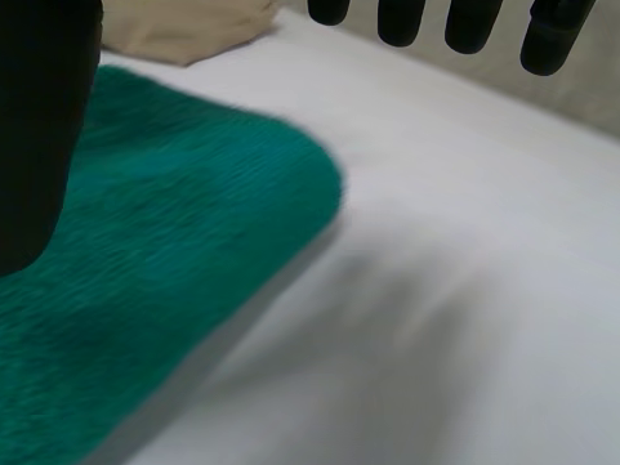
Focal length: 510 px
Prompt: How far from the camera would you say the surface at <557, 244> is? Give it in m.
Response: About 0.322 m

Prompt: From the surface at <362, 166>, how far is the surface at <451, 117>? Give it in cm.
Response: About 18.2 cm

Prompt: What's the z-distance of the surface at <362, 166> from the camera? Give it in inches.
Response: About 13.9 in

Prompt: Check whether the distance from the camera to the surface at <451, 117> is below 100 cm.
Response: Yes

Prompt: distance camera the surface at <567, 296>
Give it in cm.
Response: About 27.6 cm

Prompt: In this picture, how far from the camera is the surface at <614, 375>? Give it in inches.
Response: About 9.2 in

